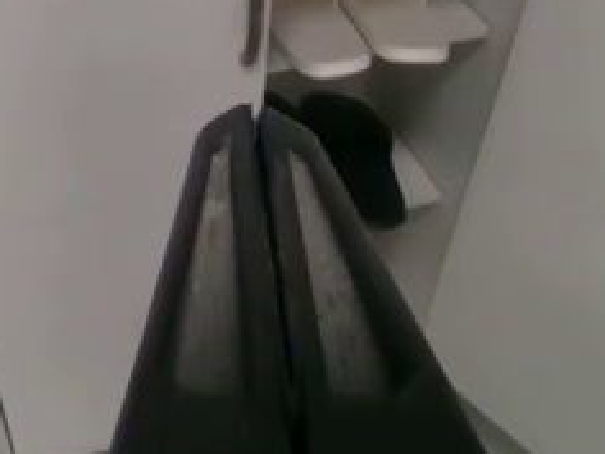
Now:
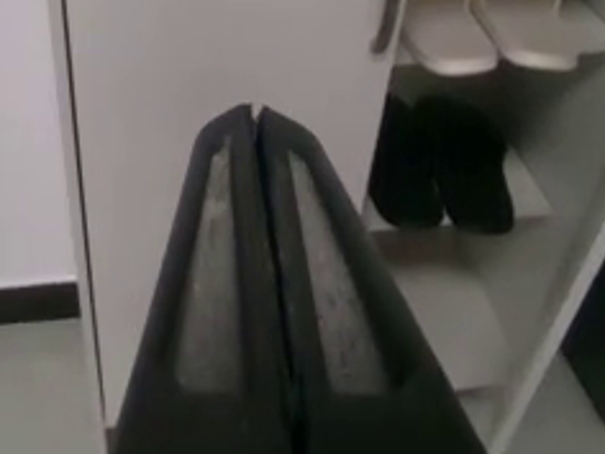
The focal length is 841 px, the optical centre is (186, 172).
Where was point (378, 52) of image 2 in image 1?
[248, 64]
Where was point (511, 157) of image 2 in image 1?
[398, 149]
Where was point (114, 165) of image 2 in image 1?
out of view
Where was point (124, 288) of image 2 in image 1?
[12, 323]
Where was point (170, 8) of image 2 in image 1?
[24, 40]
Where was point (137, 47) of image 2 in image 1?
out of view
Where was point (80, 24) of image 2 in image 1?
out of view
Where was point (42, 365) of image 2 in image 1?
out of view
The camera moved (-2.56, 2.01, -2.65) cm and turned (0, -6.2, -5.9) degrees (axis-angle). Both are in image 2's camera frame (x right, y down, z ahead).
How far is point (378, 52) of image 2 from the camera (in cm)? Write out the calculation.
Match in image 1: (248, 64)
Lens distortion: small
Without the rotation = (248, 64) rotated by (0, 6.2, 5.9) degrees = (351, 74)
Shift in x = 351 - 378 = -27 px
Pixels from centre = 351 - 186 = 165 px
Depth = (focal length * move right - pixels from centre * move ahead) / shift = (841 * (-2.56) - 165 * (-2.65)) / (-27) = (-2152.96 - (-437.25)) / (-27) = -1715.71 / (-27) = 63.5 cm
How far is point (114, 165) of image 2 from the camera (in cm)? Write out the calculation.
Match in image 1: out of view, so can't triangulate
Estimated depth: about 67.2 cm
